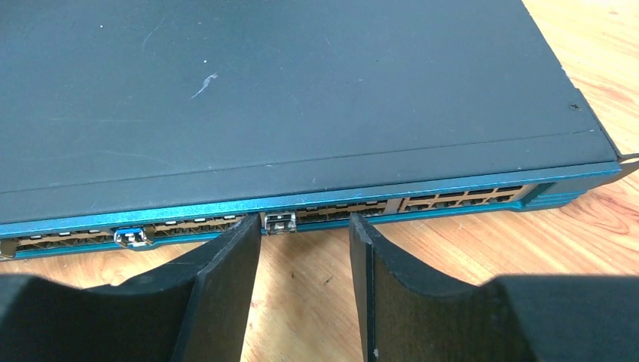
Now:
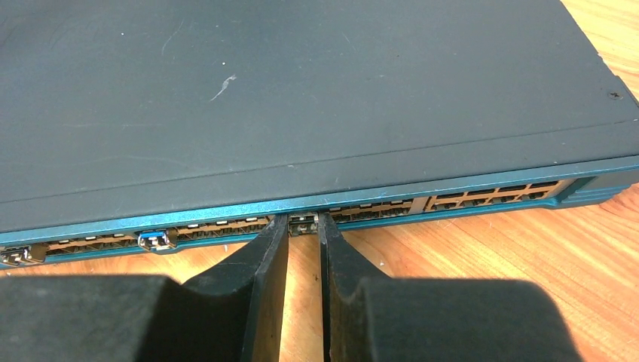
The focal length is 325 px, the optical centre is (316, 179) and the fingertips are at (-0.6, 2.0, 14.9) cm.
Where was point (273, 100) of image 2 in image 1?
[253, 100]
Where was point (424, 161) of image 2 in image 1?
[399, 163]
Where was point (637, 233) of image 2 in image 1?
[591, 235]
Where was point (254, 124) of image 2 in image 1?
[234, 123]
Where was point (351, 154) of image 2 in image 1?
[329, 156]
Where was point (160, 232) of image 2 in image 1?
[137, 228]
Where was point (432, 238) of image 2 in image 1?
[405, 238]
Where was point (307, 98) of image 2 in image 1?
[287, 99]
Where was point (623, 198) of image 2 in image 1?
[581, 203]
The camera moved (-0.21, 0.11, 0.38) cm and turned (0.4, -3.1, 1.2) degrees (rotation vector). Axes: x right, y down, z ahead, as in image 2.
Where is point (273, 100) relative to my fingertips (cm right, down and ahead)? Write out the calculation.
Same point in image 1: (253, 100)
Lens distortion: small
With the camera's turn undone = (253, 100) rotated by (-0.4, 3.1, -1.2) degrees = (270, 104)
Disparity in y = 104 - 100 = 4 px, too small to triangulate
Depth by eye ~ 16.4 cm
Right of the camera = (x - centre x) * depth / focal length = (273 - 316) * 16.4 / 325 = -2.2 cm
Down from the camera = (y - centre y) * depth / focal length = (100 - 179) * 16.4 / 325 = -4.0 cm
Offset = (right, down, depth) - fingertips = (-2.2, -4.0, 16.4) - (-0.6, 2.0, 14.9) = (-1.6, -6.0, 1.5) cm
Between the fingers? no
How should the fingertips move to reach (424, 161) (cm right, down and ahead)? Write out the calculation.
Same point in image 1: (399, 163)
Lens distortion: small
With the camera's turn undone = (399, 163) rotated by (-0.4, 3.1, -1.2) degrees = (418, 163)
Disparity in x = 418 - 424 = -6 px, too small to triangulate
Depth by eye ~ 13.9 cm
Right of the camera = (x - centre x) * depth / focal length = (424 - 316) * 13.9 / 325 = 4.6 cm
Down from the camera = (y - centre y) * depth / focal length = (161 - 179) * 13.9 / 325 = -0.8 cm
Offset = (right, down, depth) - fingertips = (4.6, -0.8, 13.9) - (-0.6, 2.0, 14.9) = (5.2, -2.8, -1.0) cm
Between the fingers? no
